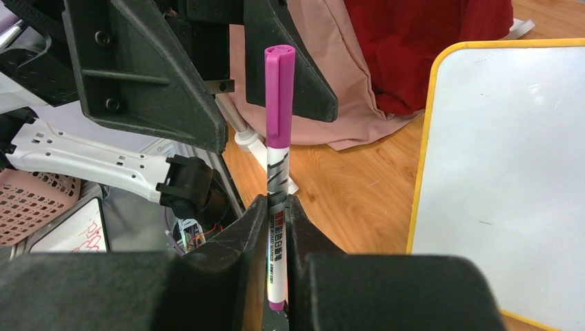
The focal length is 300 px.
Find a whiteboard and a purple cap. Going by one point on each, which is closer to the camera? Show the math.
Whiteboard: pixel (498, 212), depth ≈ 28.7 cm
Purple cap: pixel (279, 54), depth ≈ 11.2 cm
Depths: 11.2 < 28.7
Answer: purple cap
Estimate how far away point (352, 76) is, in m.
0.444
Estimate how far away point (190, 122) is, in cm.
11.8
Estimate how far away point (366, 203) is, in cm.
47.2
